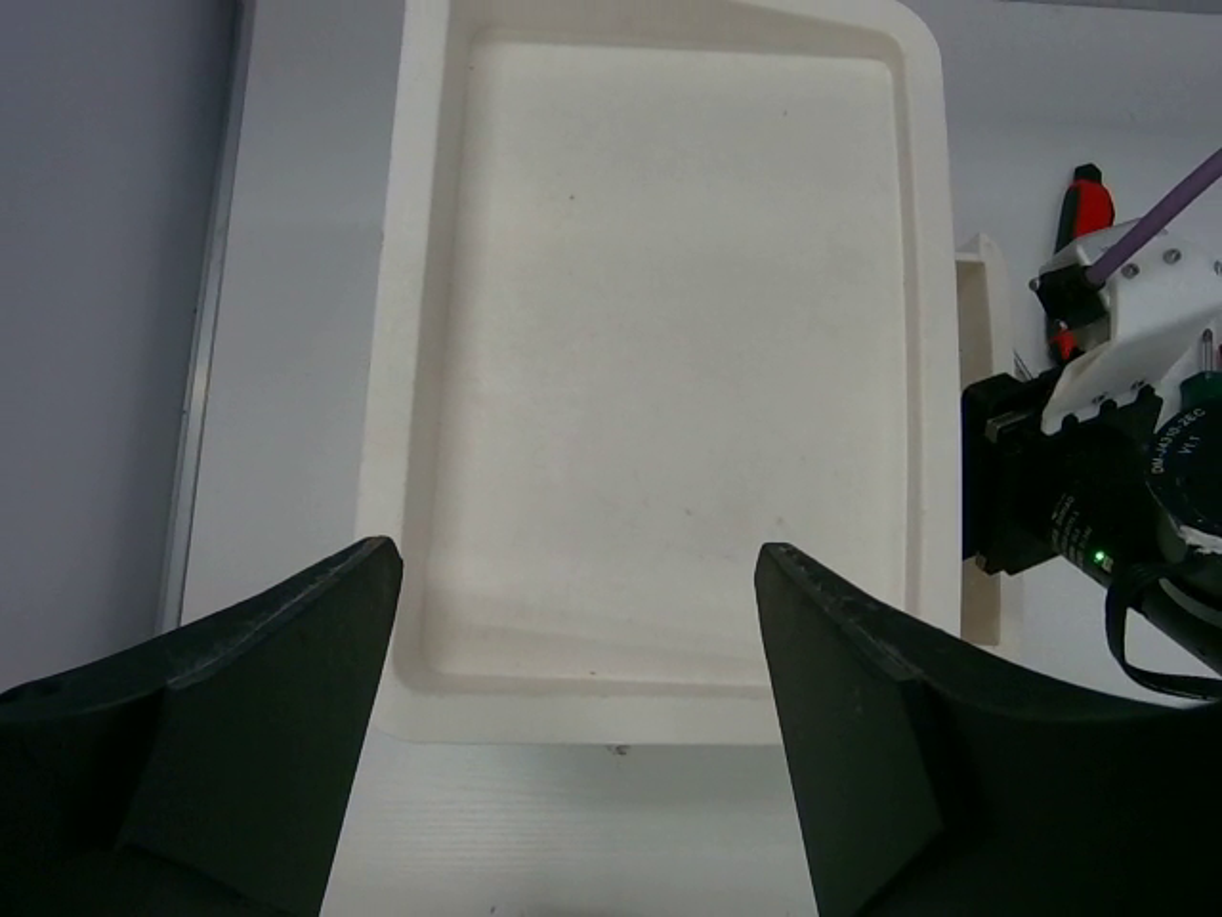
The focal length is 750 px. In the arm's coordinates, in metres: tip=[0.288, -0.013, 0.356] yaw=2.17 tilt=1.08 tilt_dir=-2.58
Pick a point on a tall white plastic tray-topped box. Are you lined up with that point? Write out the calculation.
Tall white plastic tray-topped box: pixel (663, 335)
Where the gripper would land, going straight down: (569, 579)
Offset right in the picture ≈ 0.033 m
Offset up in the picture ≈ 0.085 m
Picture right, in the arm's axes = (cos(yaw), sin(yaw)) = (cos(2.17), sin(2.17)) = (-0.564, 0.826)
Picture up, in the arm's axes = (-sin(yaw), cos(yaw)) = (-0.826, -0.564)
Move = offset right × picture right + offset up × picture up = 0.033 × (-0.564, 0.826) + 0.085 × (-0.826, -0.564) = (-0.089, -0.021) m
New position = tip + move = (0.288, -0.013) + (-0.089, -0.021) = (0.199, -0.034) m
Length of the move = √((-0.089)² + (-0.021)²) = 0.091 m
Lined up (within 0.02 m)? 0.091 ≥ 0.02, so no
